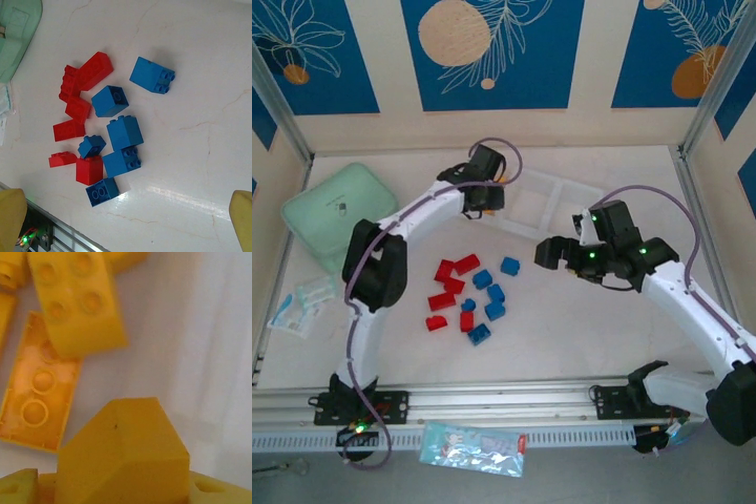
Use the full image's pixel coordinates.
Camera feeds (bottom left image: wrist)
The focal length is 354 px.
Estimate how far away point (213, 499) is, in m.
0.07
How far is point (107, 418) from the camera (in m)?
0.08
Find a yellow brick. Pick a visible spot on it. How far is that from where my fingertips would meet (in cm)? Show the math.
Where the fingertips would meet: at (108, 490), depth ≈ 9.4 cm
Yellow brick: at (120, 458), depth ≈ 7.1 cm
Forward = object depth − fingertip depth = 7.1 − 9.4 = -2.3 cm
Right of the fingertips ≈ 0.2 cm
Down from the fingertips ≈ -1.5 cm
Straight-line distance = √(forward² + right² + down²) = √((-2.3)² + 0.2² + (-1.5)²) = 2.8 cm
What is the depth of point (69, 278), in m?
0.15
